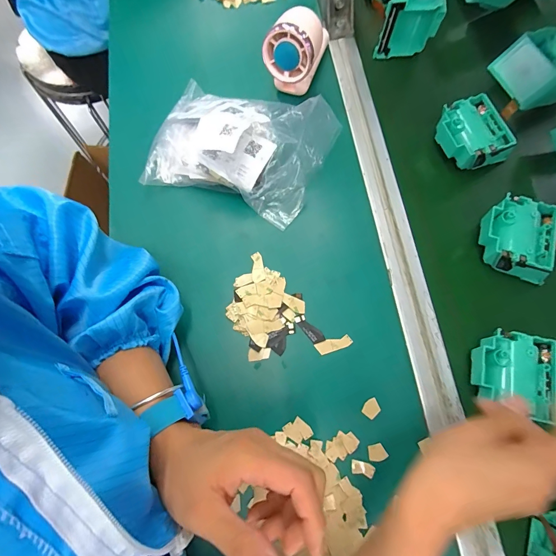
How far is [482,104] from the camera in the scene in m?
0.40

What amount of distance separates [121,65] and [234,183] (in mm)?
294

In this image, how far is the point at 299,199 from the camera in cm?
37.2

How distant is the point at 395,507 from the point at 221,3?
24.67 inches

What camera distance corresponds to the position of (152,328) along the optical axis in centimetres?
31.7

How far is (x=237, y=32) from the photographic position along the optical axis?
19.41 inches

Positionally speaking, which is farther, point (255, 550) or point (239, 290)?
point (239, 290)

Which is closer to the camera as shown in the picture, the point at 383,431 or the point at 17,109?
the point at 383,431

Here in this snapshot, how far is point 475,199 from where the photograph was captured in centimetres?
39.7

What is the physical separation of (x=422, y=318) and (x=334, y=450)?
158mm

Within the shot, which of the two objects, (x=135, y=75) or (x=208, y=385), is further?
(x=135, y=75)

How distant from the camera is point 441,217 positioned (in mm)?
399

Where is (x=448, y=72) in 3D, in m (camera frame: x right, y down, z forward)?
(0.240, -0.290, 0.468)

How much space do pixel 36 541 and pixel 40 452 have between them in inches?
1.29

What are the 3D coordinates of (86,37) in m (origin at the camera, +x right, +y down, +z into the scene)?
(-0.359, -0.451, 0.625)

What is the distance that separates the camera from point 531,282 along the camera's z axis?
1.192ft

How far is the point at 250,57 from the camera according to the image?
50.7 cm

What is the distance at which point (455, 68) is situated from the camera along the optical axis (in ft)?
1.54

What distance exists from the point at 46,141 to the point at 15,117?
0.13 meters

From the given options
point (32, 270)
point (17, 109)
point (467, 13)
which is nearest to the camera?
point (32, 270)

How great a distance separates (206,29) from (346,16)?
20.2 cm

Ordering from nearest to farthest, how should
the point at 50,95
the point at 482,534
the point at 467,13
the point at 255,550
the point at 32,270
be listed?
1. the point at 255,550
2. the point at 32,270
3. the point at 482,534
4. the point at 467,13
5. the point at 50,95

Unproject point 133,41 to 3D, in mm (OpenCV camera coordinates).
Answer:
(-207, -338, 475)
